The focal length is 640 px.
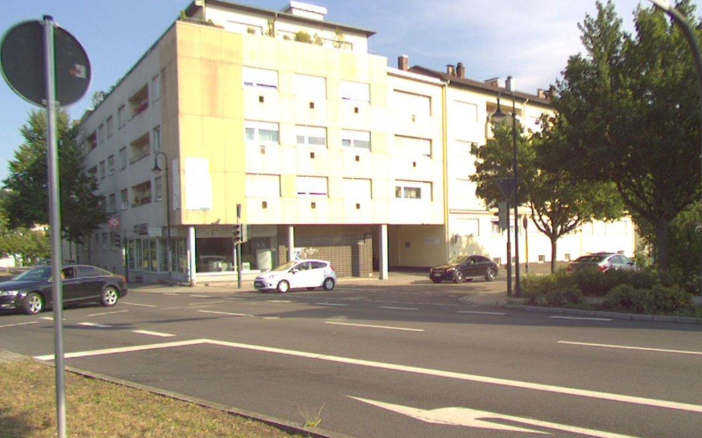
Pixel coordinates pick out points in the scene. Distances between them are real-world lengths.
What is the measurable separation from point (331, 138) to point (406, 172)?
6.09 meters

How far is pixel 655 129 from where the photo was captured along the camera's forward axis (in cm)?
1666

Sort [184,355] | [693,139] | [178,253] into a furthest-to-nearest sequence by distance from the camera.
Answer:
[178,253] → [693,139] → [184,355]

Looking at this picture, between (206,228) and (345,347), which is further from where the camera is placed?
(206,228)

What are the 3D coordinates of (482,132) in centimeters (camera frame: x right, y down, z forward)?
(944, -604, 4526)

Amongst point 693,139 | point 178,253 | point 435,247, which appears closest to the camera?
point 693,139

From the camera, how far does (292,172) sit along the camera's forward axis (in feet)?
117

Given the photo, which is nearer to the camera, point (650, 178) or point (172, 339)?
point (172, 339)

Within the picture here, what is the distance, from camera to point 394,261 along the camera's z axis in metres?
46.4

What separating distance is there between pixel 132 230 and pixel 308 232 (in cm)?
1280

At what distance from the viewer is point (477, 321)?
14210 mm

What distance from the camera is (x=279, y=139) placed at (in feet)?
117

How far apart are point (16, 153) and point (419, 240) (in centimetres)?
3441

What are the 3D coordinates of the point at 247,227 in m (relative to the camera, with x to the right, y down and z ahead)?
(-5.17, 0.46, 32.73)

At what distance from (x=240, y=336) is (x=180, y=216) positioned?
21.3m

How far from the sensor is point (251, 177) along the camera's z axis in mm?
34687

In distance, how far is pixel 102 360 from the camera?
10027 mm

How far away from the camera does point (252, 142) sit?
34836 mm

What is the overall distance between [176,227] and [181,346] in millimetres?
24289

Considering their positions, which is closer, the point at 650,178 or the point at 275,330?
the point at 275,330

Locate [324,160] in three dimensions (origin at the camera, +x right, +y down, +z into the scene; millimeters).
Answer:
(-1458, -3241, 36707)

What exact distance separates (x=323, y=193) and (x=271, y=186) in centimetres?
312

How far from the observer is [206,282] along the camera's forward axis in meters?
35.2
